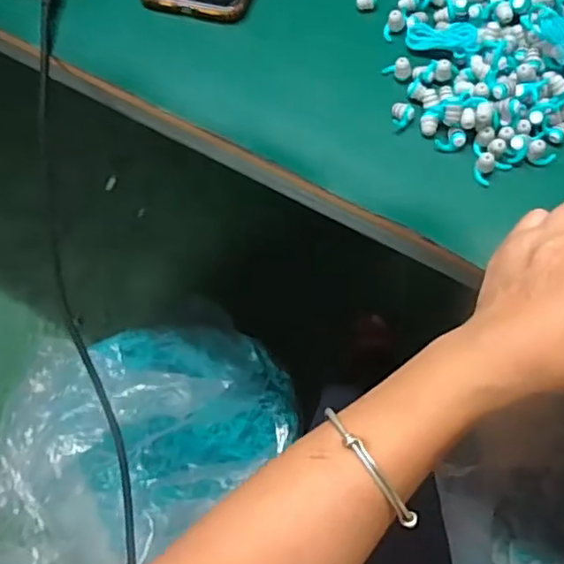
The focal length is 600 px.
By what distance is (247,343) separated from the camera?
0.87m

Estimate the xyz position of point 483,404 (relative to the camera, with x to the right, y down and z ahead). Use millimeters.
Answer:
(99, 60, 285)

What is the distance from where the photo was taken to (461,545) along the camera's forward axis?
628 millimetres

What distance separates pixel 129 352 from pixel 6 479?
0.27 m

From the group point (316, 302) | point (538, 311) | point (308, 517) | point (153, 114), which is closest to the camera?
point (308, 517)

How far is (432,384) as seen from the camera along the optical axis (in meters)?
0.29

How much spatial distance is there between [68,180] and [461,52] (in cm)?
99.1

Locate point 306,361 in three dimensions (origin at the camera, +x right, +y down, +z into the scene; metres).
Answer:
(0.045, 0.139, 1.058)

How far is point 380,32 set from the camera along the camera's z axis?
1.376 ft

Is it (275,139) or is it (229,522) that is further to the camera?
(275,139)

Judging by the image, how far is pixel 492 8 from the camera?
1.264 ft

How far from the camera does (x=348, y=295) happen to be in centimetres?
105.3

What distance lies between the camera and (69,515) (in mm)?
686

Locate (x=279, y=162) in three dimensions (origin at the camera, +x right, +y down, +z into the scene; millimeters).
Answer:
(-1, -77, 388)

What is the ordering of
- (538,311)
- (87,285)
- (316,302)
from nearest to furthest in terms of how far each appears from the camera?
(538,311)
(316,302)
(87,285)

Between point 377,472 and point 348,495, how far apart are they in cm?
1.7

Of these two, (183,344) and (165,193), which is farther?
(165,193)

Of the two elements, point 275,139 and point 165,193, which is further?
point 165,193

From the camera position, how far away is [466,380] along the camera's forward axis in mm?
286

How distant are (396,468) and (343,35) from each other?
301 mm

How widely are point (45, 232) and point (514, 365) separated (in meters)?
1.08

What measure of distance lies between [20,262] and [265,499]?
1027mm

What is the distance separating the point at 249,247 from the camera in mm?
1136
